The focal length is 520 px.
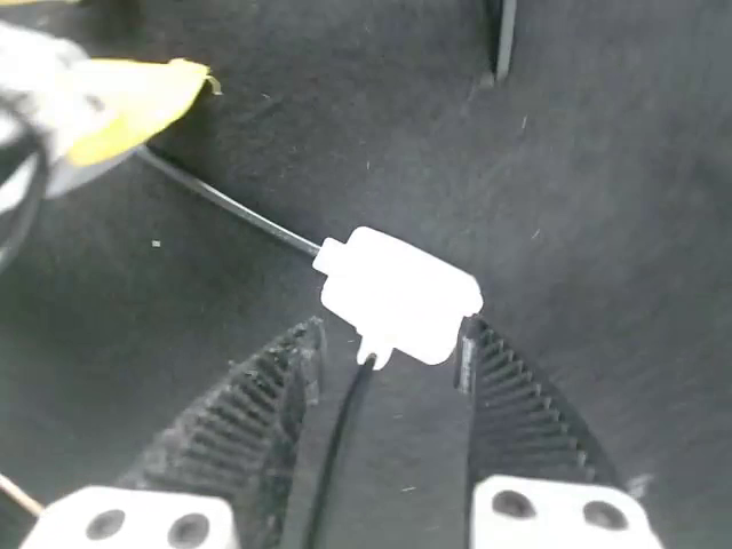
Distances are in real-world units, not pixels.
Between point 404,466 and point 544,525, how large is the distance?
15.4 cm

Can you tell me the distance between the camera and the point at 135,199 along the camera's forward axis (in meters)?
0.181

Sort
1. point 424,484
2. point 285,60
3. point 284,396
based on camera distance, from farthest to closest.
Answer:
point 424,484 > point 285,60 > point 284,396

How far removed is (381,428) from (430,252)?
77 millimetres

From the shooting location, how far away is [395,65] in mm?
170

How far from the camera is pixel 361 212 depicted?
0.606 ft

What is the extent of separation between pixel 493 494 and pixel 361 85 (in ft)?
0.442

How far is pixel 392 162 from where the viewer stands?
18.0 centimetres

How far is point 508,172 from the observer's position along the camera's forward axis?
18.2cm

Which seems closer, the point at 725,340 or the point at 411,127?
the point at 411,127

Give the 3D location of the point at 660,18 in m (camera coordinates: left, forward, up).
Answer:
(-0.097, 0.168, 0.080)

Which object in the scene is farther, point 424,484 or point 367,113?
point 424,484

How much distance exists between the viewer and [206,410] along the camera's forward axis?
0.312 feet

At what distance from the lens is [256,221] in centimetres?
18.4

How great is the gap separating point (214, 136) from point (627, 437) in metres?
0.202

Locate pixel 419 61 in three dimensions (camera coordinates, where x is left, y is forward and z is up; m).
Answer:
(-0.019, 0.170, 0.067)

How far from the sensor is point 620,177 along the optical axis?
0.184 m

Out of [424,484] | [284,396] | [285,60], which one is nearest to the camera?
[284,396]

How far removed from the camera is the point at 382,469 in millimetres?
218

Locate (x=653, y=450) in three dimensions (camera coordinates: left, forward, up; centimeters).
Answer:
(-12.4, 22.0, -7.7)

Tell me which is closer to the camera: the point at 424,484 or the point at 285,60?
the point at 285,60

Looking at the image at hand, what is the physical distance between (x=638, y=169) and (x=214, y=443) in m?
0.168

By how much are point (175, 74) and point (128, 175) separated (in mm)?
43
